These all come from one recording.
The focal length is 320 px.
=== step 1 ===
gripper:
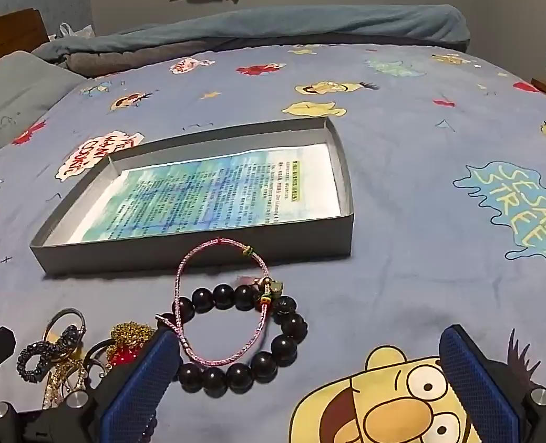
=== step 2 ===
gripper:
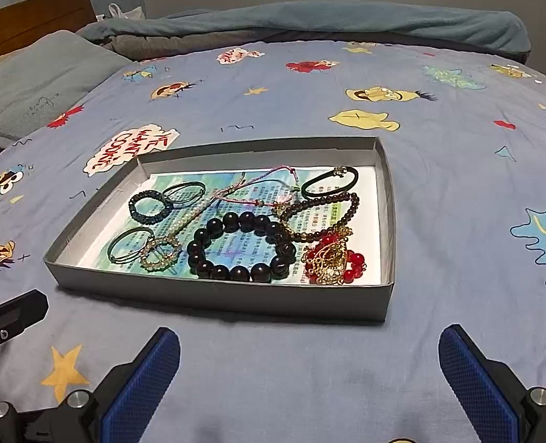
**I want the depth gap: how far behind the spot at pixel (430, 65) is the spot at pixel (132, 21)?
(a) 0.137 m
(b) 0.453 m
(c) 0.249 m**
b

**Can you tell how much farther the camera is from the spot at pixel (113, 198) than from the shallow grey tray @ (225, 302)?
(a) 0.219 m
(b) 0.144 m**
b

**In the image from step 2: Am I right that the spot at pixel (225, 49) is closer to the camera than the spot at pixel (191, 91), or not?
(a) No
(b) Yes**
a

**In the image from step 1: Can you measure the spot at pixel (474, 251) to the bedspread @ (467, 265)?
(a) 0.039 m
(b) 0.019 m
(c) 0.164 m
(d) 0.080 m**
b

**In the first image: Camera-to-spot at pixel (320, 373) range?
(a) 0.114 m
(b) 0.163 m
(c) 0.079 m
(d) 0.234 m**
b

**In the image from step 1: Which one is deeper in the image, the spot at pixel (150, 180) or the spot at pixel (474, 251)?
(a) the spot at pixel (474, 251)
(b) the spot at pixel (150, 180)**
b

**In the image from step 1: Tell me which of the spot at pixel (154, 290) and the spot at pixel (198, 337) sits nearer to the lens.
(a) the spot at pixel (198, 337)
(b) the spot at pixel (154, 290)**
a

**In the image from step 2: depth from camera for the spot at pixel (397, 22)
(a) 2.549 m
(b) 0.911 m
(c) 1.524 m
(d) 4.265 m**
b

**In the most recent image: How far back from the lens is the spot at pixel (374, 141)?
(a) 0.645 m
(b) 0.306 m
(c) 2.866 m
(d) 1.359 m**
b

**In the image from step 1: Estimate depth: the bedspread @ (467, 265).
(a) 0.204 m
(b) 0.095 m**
a

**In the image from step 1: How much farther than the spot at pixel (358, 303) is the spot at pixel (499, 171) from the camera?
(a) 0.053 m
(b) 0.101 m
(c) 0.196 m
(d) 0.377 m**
b

